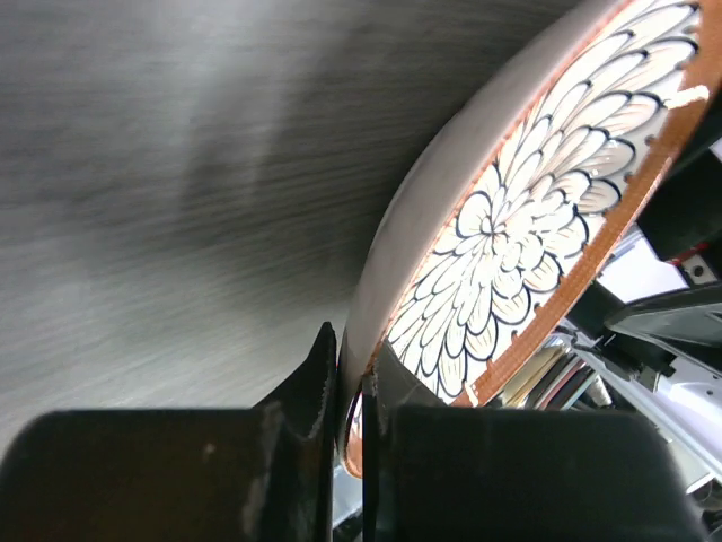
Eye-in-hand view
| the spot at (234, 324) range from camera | 5.5 in |
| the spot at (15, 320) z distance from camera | 3.5 in |
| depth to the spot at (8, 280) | 3.2 in |
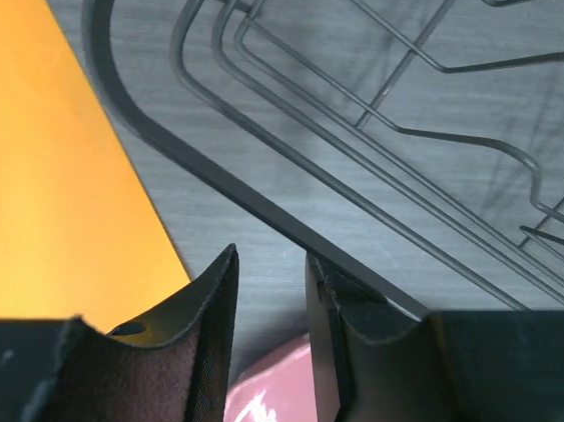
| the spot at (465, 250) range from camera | 8.9 in |
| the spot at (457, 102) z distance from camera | 7.6 in |
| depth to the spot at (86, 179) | 7.6 in |
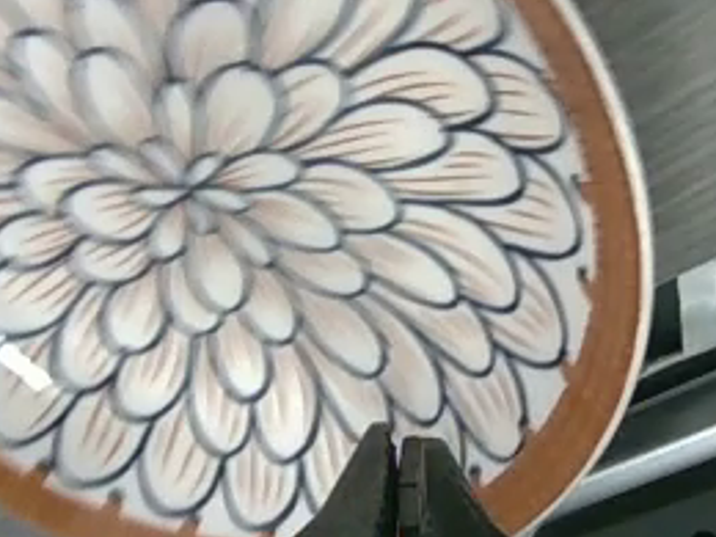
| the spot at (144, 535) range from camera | 11.1 in |
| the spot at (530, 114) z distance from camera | 7.8 in |
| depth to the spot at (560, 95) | 7.4 in |
